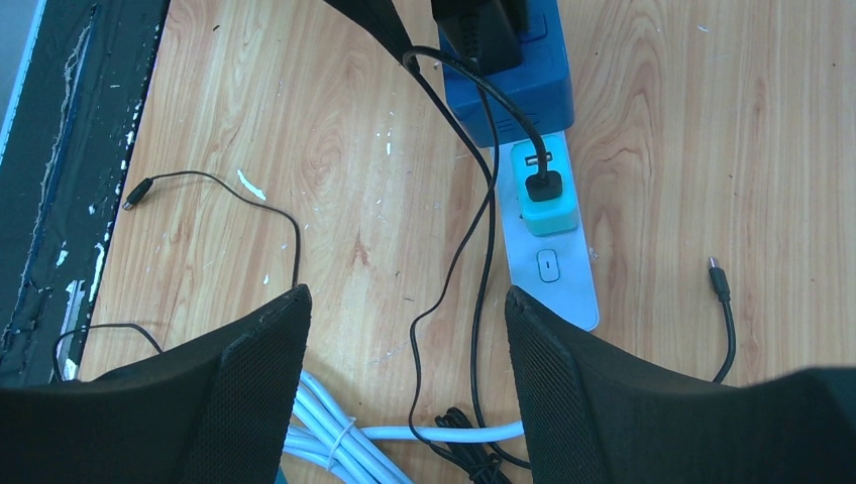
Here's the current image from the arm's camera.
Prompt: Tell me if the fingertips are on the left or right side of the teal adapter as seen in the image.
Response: Left

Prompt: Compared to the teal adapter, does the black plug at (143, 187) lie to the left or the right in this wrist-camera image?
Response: Left

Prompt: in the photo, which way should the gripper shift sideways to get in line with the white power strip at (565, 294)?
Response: Right

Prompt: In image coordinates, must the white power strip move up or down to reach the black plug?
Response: Up

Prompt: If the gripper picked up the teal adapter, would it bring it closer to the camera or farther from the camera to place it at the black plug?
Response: Farther

